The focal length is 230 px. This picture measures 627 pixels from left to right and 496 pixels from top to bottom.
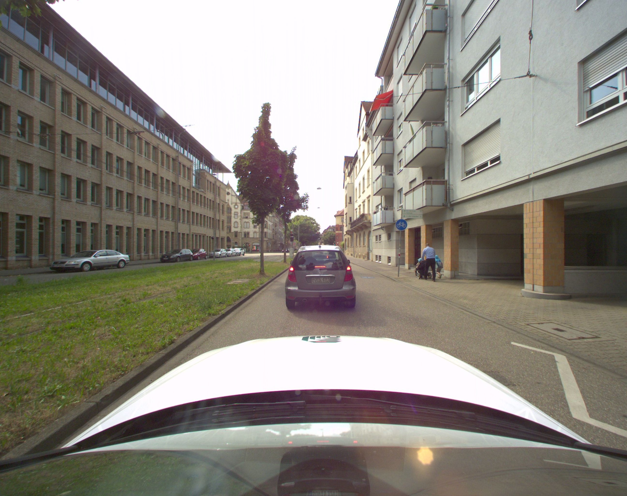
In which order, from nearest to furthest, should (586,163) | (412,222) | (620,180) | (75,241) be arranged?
(620,180) < (586,163) < (412,222) < (75,241)

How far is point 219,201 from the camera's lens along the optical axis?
4758 centimetres

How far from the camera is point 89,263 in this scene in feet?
51.2

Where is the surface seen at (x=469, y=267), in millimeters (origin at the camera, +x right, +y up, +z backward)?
(7630, -1007, -11820)

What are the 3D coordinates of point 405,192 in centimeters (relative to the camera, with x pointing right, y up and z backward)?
(521, 319, -1393)

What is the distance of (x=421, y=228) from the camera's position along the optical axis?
1418 cm

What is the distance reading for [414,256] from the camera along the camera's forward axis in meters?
16.3

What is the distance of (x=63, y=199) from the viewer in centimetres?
1822

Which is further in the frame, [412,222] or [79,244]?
[79,244]

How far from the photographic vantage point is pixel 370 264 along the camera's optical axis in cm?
2142

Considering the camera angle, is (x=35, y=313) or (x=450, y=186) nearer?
(x=35, y=313)

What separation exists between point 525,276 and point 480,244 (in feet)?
14.4

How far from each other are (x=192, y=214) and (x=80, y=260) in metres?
23.6

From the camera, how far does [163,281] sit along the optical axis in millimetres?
10182

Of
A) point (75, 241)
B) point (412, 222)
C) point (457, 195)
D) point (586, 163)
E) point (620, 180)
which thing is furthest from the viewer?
point (75, 241)

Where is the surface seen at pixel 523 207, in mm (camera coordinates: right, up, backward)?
(6307, 1179, -7187)

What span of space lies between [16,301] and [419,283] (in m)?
12.7

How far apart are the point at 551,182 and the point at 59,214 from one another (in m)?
28.4

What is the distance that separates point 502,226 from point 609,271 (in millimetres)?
4831

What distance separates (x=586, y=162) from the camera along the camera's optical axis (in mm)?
5557

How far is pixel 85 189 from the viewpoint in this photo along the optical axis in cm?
2010

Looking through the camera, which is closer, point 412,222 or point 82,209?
point 412,222

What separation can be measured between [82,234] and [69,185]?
3941mm
